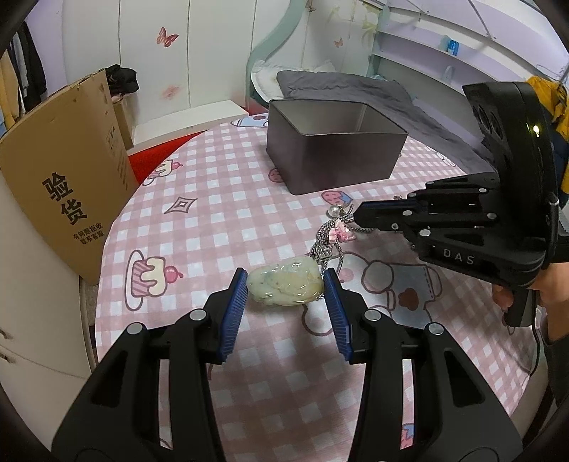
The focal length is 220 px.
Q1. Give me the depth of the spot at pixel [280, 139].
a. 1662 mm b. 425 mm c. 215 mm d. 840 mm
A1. c.

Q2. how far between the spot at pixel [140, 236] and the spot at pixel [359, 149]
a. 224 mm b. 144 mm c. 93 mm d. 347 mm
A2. a.

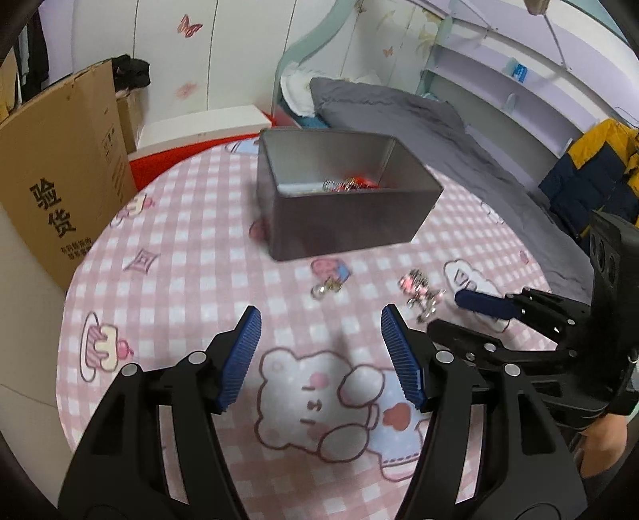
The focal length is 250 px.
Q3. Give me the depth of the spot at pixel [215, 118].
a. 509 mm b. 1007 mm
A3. b.

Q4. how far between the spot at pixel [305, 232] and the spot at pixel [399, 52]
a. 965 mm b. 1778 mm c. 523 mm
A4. b.

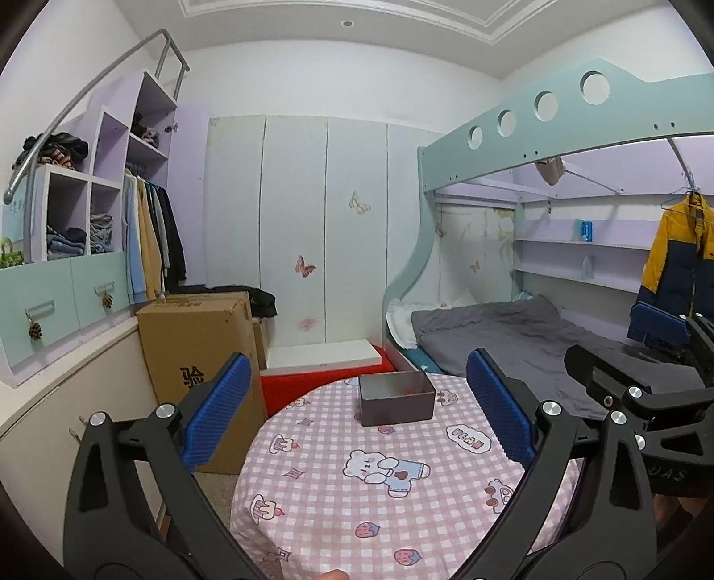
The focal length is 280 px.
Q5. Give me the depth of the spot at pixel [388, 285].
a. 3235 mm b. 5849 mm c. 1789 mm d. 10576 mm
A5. c.

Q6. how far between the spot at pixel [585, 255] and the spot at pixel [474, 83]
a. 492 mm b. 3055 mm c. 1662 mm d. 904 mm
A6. c.

